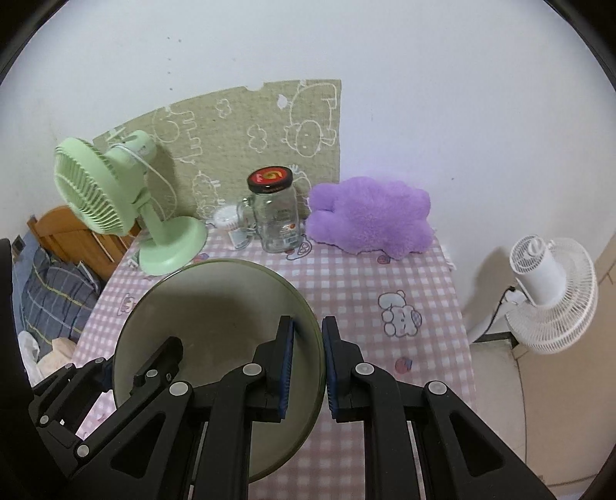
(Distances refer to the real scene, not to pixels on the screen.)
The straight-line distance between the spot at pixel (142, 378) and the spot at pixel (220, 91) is 419mm.
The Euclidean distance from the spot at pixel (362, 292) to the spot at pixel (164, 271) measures 373mm.
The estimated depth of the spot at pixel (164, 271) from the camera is 412mm.
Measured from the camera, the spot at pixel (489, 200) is 392mm away.
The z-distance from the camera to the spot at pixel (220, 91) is 307mm.
